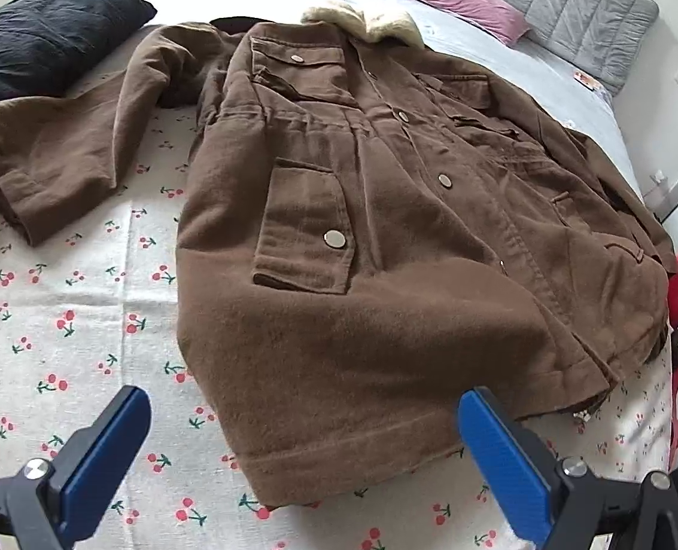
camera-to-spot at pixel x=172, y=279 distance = 8.5 in
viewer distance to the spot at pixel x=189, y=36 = 13.1 in
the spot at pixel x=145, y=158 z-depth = 10.8 in
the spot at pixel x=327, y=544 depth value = 5.9 in
